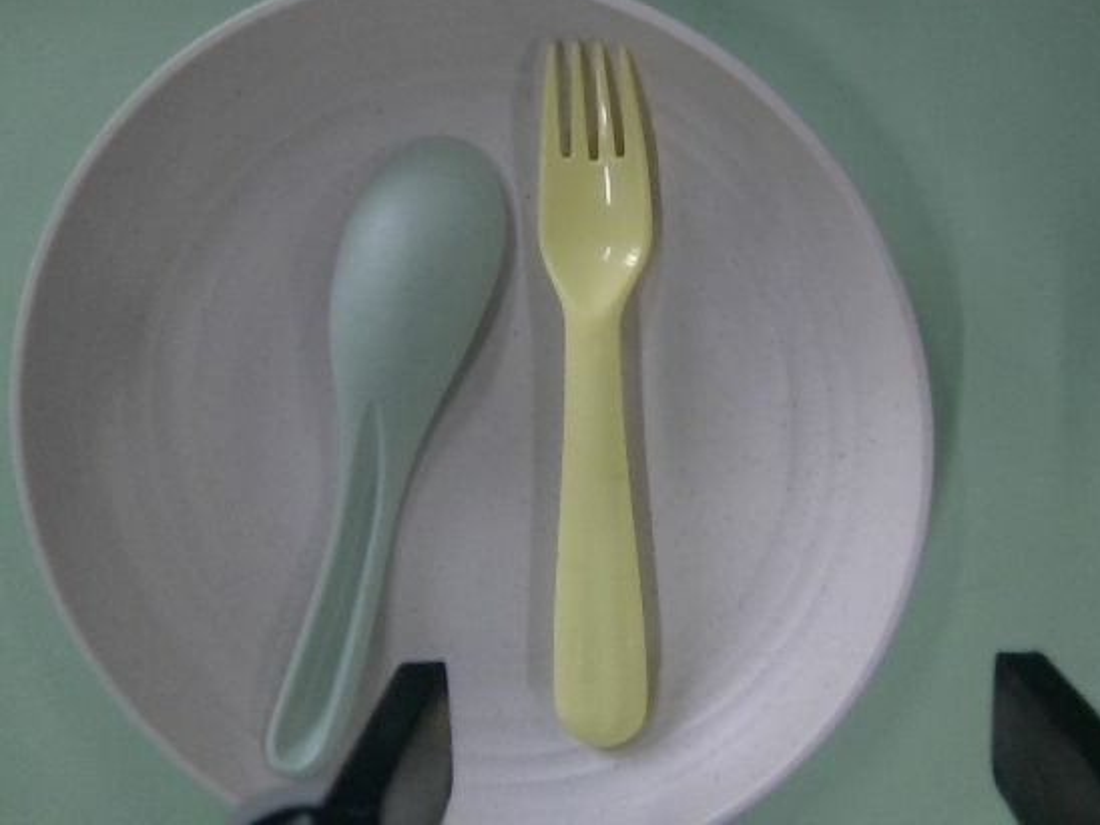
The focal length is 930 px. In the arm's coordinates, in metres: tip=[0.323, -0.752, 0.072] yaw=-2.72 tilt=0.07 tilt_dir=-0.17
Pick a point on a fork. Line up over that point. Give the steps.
Fork: at (601, 464)
Spot straight below the gripper: (714, 568)
Gap right in the image ≈ -0.026 m
Gap up in the image ≈ 0.028 m
Image right, in the arm's axes = (cos(yaw), sin(yaw)) = (cos(-2.72), sin(-2.72)) = (-0.912, -0.409)
Image up, in the arm's axes = (-sin(yaw), cos(yaw)) = (0.409, -0.912)
Move = gap right × image right + gap up × image up = -0.026 × (-0.912, -0.409) + 0.028 × (0.409, -0.912) = (0.035, -0.015) m
Target = tip + move = (0.323, -0.752) + (0.035, -0.015) = (0.358, -0.767) m
Distance to move = √(0.035² + (-0.015)²) = 0.038 m
Lined up before the move (within 0.02 m)? 0.038 ≥ 0.02, so no
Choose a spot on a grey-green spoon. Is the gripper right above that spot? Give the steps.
Grey-green spoon: at (392, 404)
Spot straight below the gripper: (714, 568)
Gap right in the image ≈ -0.073 m
Gap up in the image ≈ 0.043 m
Image right, in the arm's axes = (cos(yaw), sin(yaw)) = (cos(-2.72), sin(-2.72)) = (-0.912, -0.409)
Image up, in the arm's axes = (-sin(yaw), cos(yaw)) = (0.409, -0.912)
Move = gap right × image right + gap up × image up = -0.073 × (-0.912, -0.409) + 0.043 × (0.409, -0.912) = (0.084, -0.009) m
Target = tip + move = (0.323, -0.752) + (0.084, -0.009) = (0.407, -0.761) m
Distance to move = √(0.084² + (-0.009)²) = 0.084 m
Lined up (within 0.02 m)? 0.084 ≥ 0.02, so no
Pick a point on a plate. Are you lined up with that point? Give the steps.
Plate: at (803, 464)
Spot straight below the gripper: (714, 568)
Gap right in the image ≈ 0.021 m
Gap up in the image ≈ 0.026 m
Image right, in the arm's axes = (cos(yaw), sin(yaw)) = (cos(-2.72), sin(-2.72)) = (-0.912, -0.409)
Image up, in the arm's axes = (-sin(yaw), cos(yaw)) = (0.409, -0.912)
Move = gap right × image right + gap up × image up = 0.021 × (-0.912, -0.409) + 0.026 × (0.409, -0.912) = (-0.009, -0.032) m
Target = tip + move = (0.323, -0.752) + (-0.009, -0.032) = (0.314, -0.784) m
Distance to move = √((-0.009)² + (-0.032)²) = 0.033 m
Lined up (within 0.02 m)? 0.033 ≥ 0.02, so no
